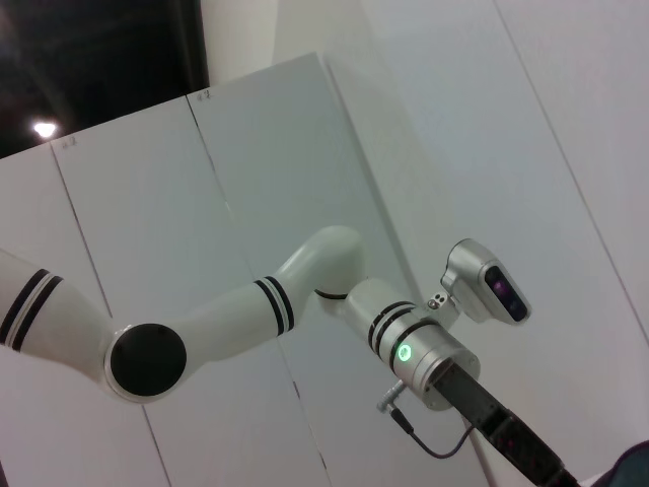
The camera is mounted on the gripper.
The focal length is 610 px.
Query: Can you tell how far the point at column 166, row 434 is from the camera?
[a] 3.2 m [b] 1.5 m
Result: [b] 1.5 m
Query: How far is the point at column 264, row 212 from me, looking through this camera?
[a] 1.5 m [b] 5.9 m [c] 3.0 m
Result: [a] 1.5 m
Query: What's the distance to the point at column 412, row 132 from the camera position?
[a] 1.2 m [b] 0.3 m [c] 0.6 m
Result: [a] 1.2 m
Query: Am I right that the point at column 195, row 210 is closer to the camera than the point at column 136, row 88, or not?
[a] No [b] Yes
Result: [b] Yes
